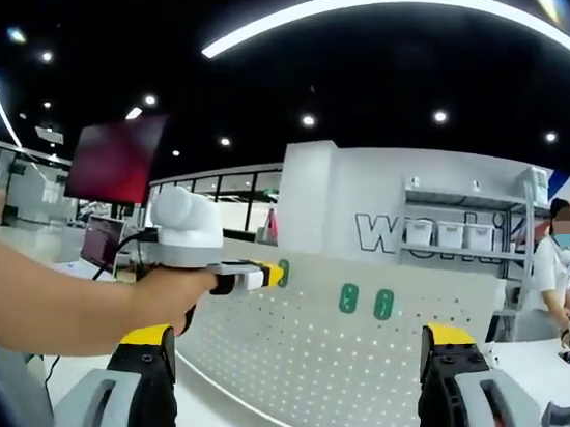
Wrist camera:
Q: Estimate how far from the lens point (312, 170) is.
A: It's roughly 289 cm from the lens.
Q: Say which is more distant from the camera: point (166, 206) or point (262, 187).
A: I'd go with point (262, 187).
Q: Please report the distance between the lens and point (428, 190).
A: 179 cm, roughly.
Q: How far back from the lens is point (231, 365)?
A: Depth: 38 cm.
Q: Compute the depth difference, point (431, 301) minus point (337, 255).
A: Approximately -253 cm.
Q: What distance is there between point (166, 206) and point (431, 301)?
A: The distance is about 33 cm.
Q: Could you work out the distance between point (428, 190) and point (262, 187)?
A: Straight line: 300 cm.
